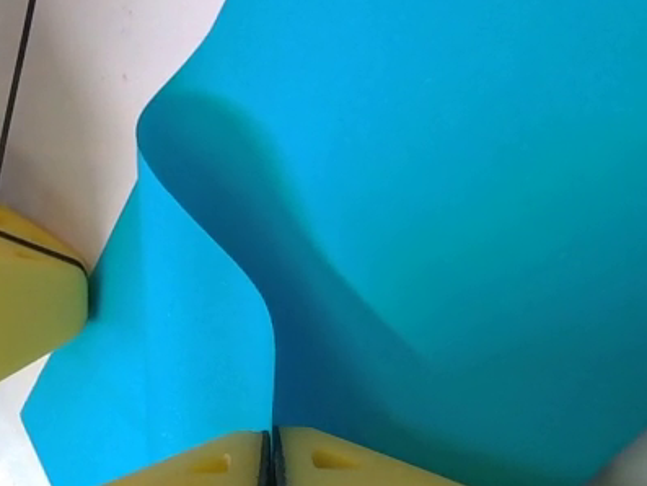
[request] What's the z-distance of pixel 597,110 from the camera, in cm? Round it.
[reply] 8 cm
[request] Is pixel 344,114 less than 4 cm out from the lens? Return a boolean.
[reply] false
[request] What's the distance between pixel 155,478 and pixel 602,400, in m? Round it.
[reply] 0.05 m
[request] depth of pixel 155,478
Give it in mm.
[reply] 73 mm
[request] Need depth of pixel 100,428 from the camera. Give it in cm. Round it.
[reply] 14 cm
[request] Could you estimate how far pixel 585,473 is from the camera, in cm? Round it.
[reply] 8 cm
